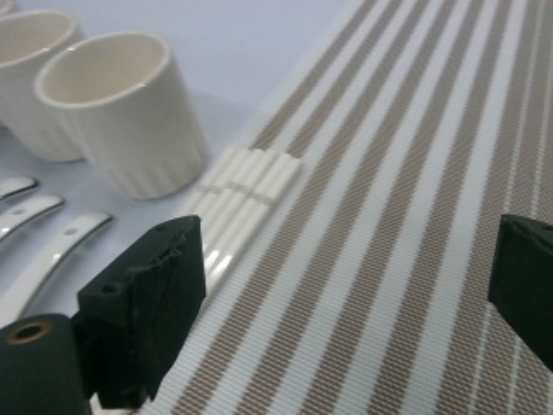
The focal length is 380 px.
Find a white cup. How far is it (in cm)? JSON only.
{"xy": [108, 82], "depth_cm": 20.3}
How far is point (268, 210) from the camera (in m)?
0.194
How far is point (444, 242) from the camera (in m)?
0.180
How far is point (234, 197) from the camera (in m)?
0.200
